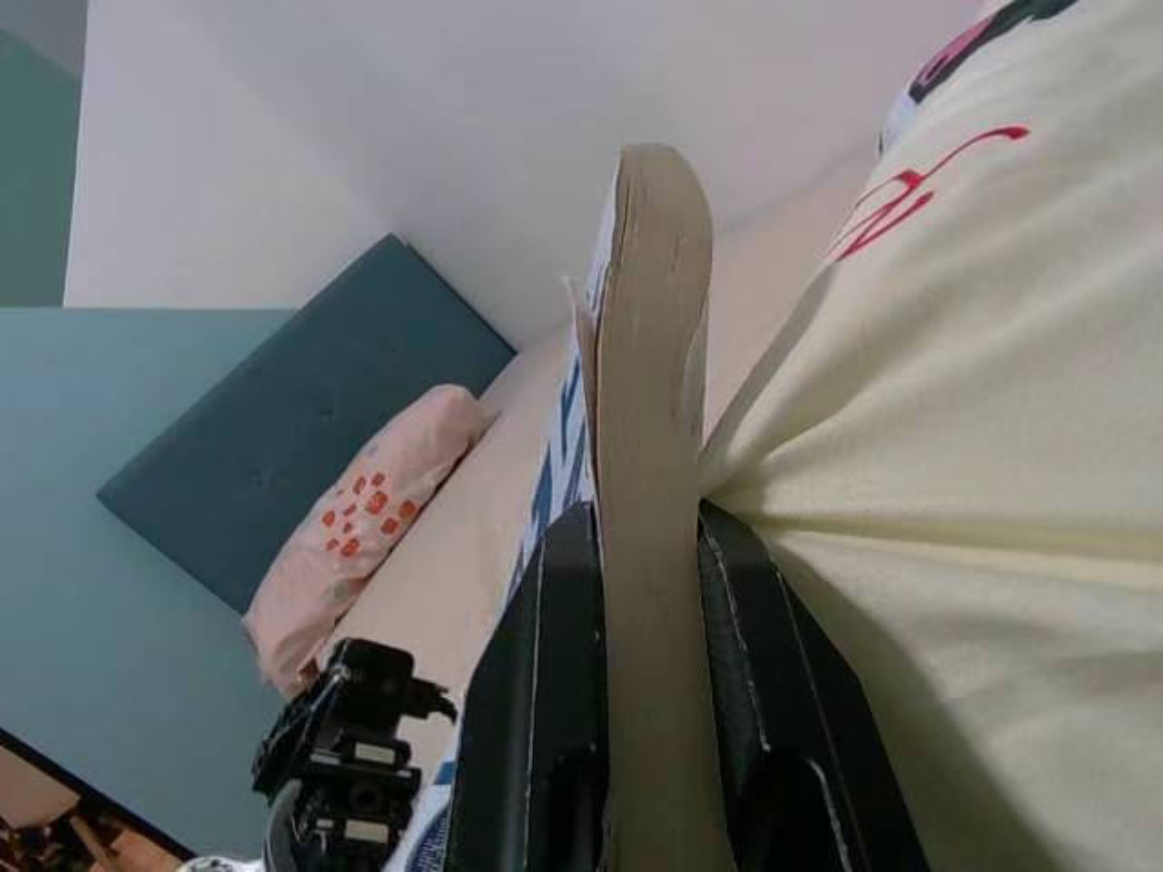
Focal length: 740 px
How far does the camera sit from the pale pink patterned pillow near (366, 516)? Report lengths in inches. 46.0 in
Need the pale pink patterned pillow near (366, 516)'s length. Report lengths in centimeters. 54.1 cm
